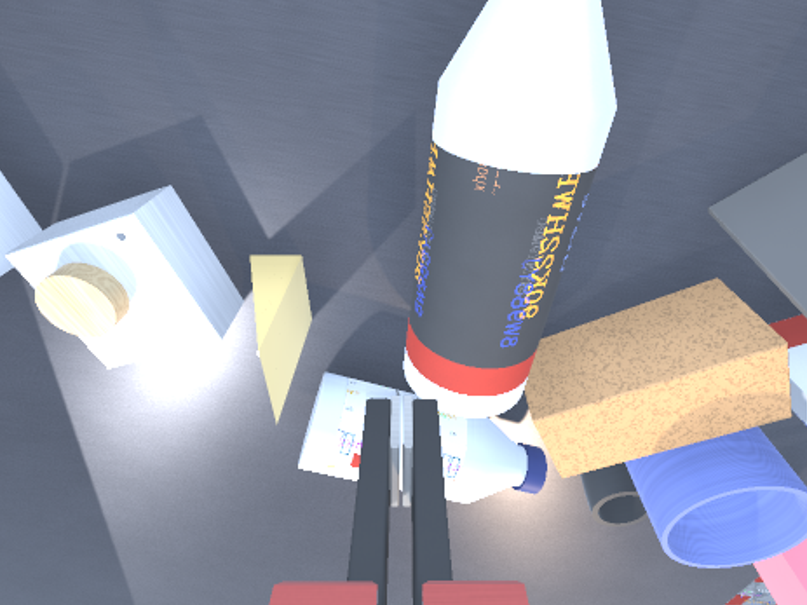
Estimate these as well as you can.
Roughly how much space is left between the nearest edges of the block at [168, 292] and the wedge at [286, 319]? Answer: around 0.4 inches
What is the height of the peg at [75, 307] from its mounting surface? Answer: around 0.5 inches
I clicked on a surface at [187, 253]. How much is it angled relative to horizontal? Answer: around 90°
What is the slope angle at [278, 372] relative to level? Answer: around 90°
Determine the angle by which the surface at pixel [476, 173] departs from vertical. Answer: around 58°
